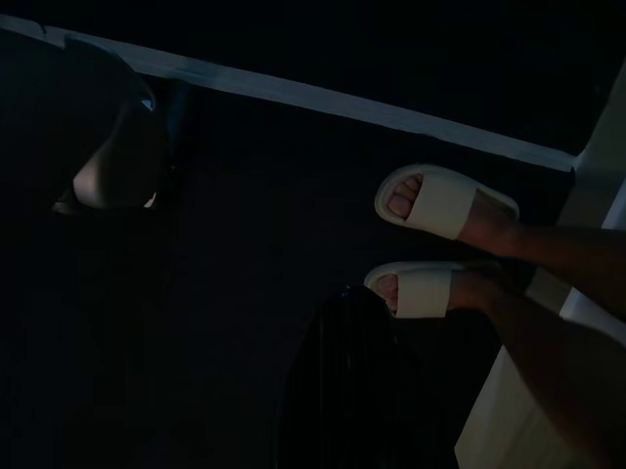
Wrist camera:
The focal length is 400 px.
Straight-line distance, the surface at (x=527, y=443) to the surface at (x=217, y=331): 69.7 centimetres.
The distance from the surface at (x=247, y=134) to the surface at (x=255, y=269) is 21.6 centimetres.
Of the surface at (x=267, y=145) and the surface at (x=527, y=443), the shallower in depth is the surface at (x=267, y=145).
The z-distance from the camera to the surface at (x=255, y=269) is 65.2 centimetres.
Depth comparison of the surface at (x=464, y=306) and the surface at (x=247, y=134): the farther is the surface at (x=464, y=306).
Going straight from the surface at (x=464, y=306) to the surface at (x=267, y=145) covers 43.1 centimetres.
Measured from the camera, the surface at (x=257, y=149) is 60.1 centimetres away.
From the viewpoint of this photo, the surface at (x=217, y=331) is 67.7 centimetres away.
